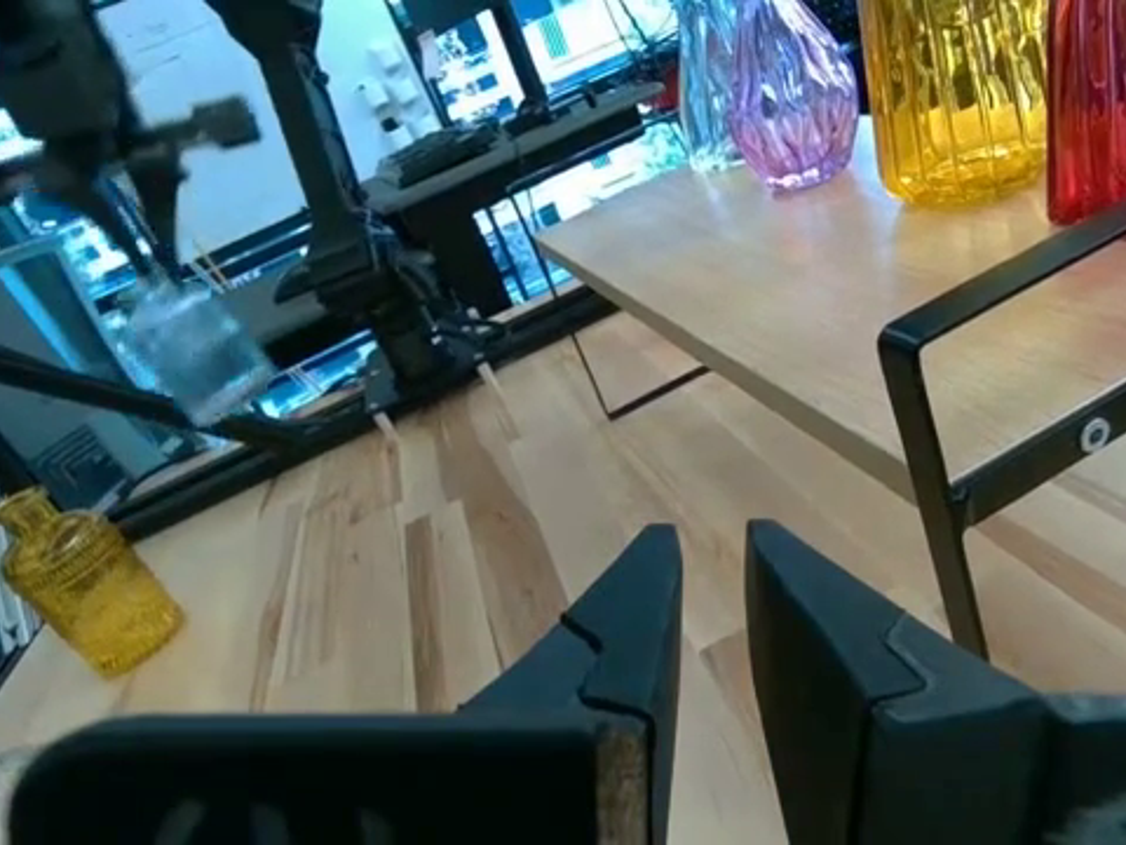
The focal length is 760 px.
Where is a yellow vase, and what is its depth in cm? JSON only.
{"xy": [73, 566], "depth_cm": 48.0}
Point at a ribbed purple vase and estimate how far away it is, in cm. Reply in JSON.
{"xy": [794, 109], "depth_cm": 34.9}
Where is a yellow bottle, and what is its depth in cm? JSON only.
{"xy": [955, 50], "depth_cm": 24.3}
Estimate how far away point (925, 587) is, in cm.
32.2
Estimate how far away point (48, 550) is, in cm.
47.3
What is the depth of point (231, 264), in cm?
307.7
